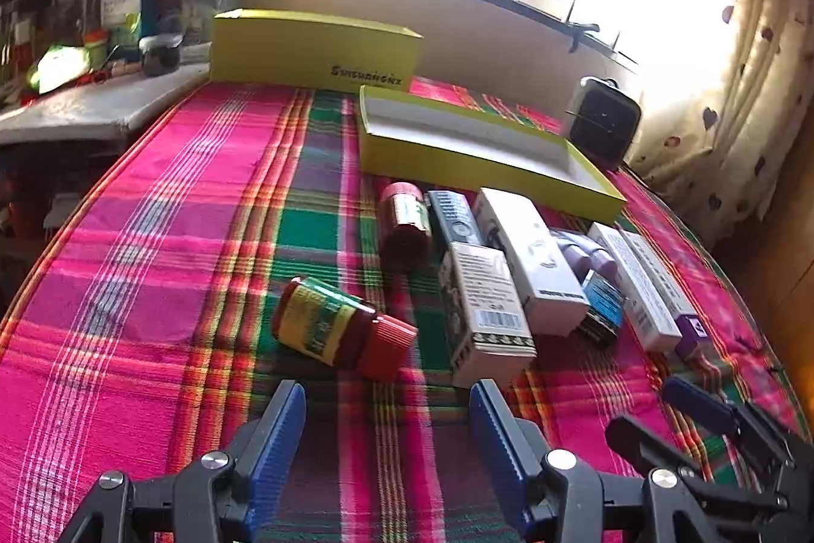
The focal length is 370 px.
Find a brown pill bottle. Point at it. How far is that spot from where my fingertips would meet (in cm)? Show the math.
Where the fingertips would meet: at (386, 386), depth ≈ 13.1 cm
Brown pill bottle: at (322, 322), depth ≈ 14.7 cm
Forward = object depth - fingertip depth = 14.7 - 13.1 = 1.6 cm
Right of the fingertips ≈ -2.6 cm
Down from the fingertips ≈ -2.2 cm
Straight-line distance = √(forward² + right² + down²) = √(1.6² + (-2.6)² + (-2.2)²) = 3.8 cm
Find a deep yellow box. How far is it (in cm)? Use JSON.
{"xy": [265, 47], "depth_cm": 37.1}
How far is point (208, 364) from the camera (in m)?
0.15
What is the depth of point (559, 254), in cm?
21.5
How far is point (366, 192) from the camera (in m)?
0.27
